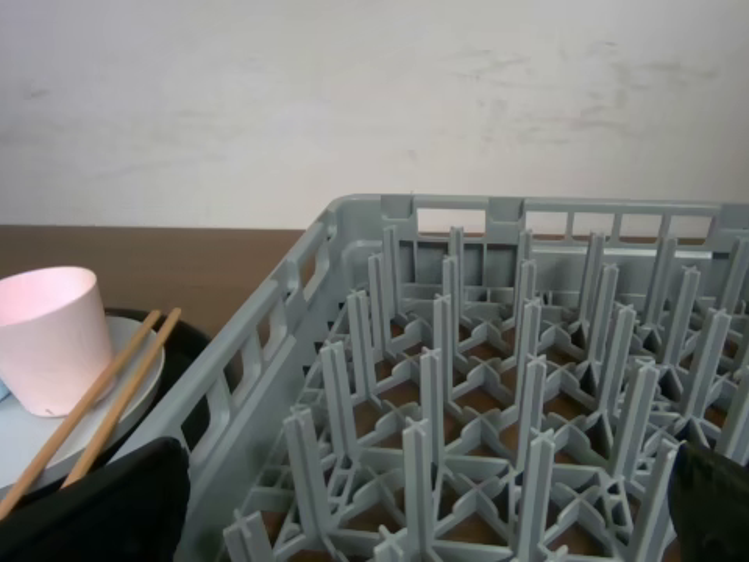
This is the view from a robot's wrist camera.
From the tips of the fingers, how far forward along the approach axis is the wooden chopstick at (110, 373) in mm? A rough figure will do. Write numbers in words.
Two hundred thirteen millimetres.

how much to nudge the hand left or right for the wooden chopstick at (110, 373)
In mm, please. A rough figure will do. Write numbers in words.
Left: two hundred eighteen millimetres.

